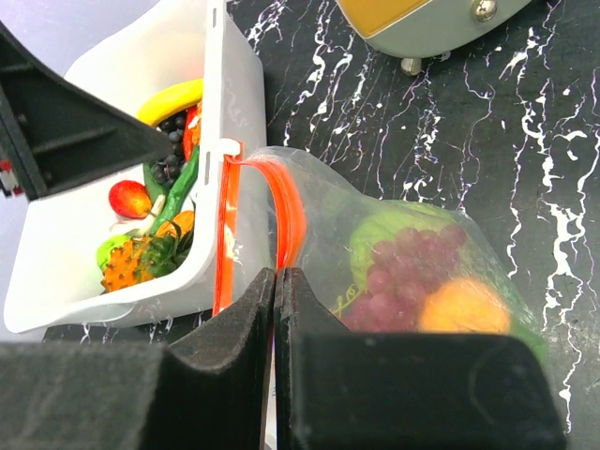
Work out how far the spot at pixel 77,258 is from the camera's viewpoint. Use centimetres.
The depth is 54.8 cm.
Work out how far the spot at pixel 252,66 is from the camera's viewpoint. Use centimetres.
The depth is 55.9 cm.
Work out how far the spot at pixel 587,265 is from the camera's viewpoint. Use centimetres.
The depth is 32.1 cm.
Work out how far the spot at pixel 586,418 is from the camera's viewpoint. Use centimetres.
The depth is 28.7 cm.
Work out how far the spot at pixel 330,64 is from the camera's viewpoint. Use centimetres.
The depth is 55.2 cm.
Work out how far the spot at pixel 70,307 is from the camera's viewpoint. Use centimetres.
The depth is 39.6 cm.
